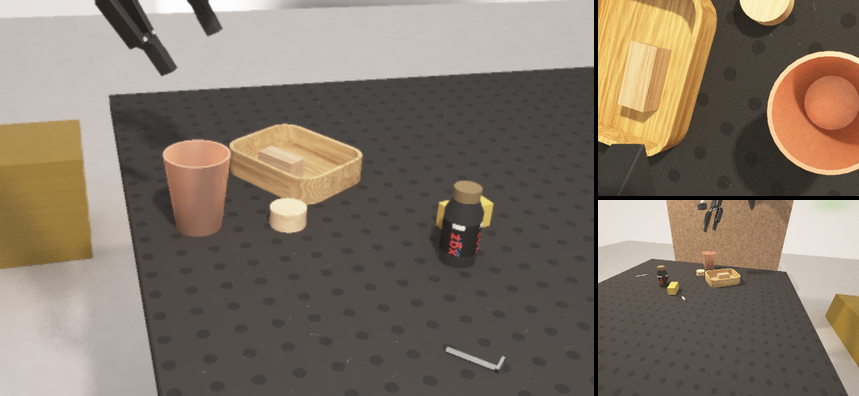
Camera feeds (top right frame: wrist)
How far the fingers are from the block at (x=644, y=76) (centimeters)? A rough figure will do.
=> 24 centimetres
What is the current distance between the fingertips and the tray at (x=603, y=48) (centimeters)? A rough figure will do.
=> 31 centimetres
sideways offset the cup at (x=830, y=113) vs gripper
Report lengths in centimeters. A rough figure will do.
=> Right 5 centimetres
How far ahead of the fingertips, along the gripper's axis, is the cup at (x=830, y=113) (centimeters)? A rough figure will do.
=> 18 centimetres
